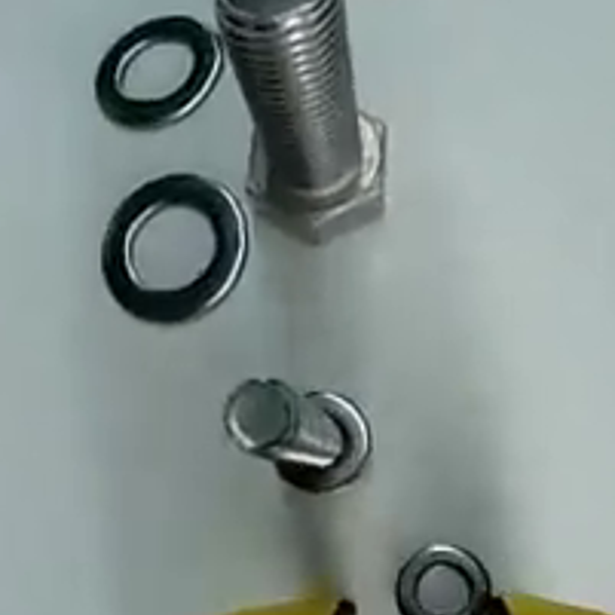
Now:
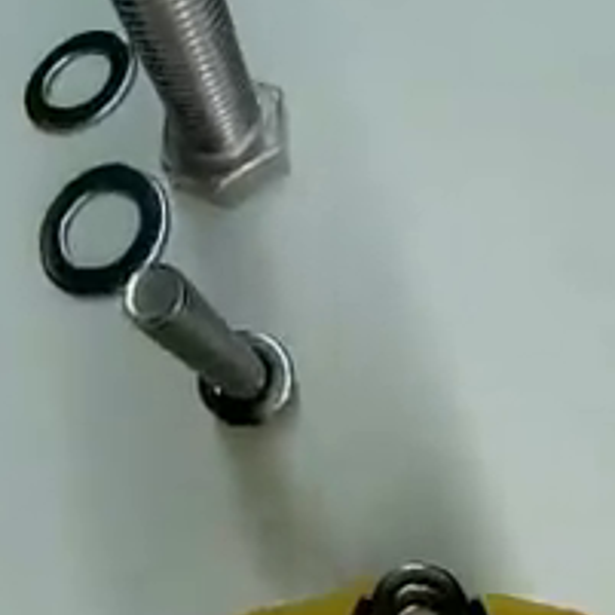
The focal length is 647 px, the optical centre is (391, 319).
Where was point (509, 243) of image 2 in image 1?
[600, 322]
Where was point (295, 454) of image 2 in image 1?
[356, 515]
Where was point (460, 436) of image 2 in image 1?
[524, 516]
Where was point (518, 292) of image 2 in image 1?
[602, 375]
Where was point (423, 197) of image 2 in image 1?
[519, 260]
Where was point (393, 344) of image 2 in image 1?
[470, 415]
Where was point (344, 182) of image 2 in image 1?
[438, 232]
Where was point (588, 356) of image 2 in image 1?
out of view
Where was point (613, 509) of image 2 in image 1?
out of view
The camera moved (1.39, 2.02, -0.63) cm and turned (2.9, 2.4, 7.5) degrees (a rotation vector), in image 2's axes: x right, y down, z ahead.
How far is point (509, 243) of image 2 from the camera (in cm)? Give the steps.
In image 1: (600, 322)
Lens distortion: too large to triangulate
Depth by eye ≈ 15.1 cm
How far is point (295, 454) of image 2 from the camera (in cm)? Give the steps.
In image 1: (356, 515)
Lens distortion: too large to triangulate
Depth by eye ≈ 13.7 cm
